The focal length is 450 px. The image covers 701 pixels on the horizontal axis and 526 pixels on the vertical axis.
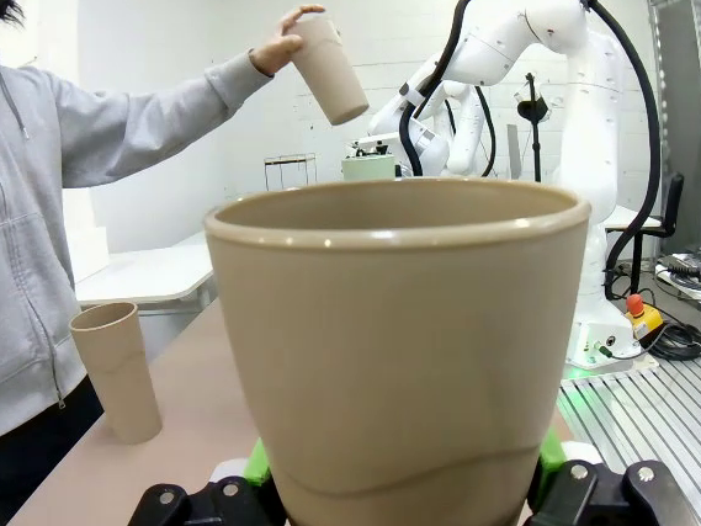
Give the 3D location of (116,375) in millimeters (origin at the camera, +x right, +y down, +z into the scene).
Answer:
(-266, 124, 448)

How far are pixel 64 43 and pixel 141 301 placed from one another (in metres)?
1.443

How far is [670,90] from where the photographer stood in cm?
314.0

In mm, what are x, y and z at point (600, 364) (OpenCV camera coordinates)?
(496, 198, 776)

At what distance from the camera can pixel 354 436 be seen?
0.075 m

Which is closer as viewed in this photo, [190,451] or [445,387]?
[445,387]

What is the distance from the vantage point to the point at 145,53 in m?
2.256

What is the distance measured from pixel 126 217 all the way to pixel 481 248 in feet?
7.701

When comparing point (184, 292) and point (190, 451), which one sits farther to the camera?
point (184, 292)

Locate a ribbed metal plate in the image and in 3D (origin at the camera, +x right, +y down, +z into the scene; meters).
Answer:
[670, 442], at (0.505, 0.281, 0.535)

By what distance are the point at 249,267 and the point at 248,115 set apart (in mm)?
3676

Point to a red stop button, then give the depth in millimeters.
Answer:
[633, 304], 850 millimeters

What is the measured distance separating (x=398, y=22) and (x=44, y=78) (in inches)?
127.73

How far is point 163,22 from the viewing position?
2425 mm

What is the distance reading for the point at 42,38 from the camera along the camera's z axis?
155.5cm

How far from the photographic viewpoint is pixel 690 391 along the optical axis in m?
0.648

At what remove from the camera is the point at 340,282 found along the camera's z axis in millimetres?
64

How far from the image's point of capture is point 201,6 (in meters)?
3.008
